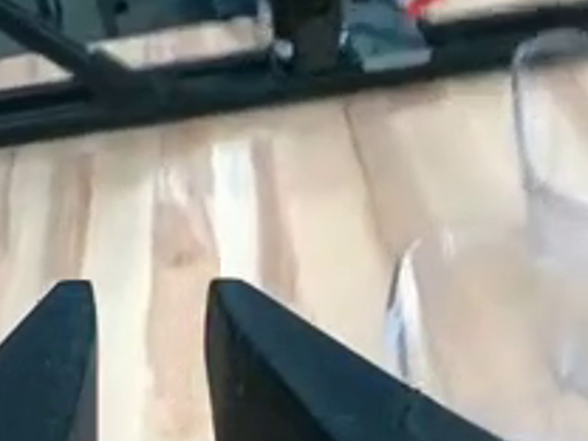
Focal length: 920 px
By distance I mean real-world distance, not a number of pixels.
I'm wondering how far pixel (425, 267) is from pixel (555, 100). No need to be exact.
approx. 21 centimeters
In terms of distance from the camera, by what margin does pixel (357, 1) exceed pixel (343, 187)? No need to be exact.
approx. 16 centimeters
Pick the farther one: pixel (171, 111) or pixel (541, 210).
pixel (171, 111)
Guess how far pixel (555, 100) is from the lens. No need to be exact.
approx. 69 centimeters
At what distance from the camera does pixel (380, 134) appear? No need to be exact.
approx. 67 centimeters
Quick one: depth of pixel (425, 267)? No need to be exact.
approx. 55 centimeters
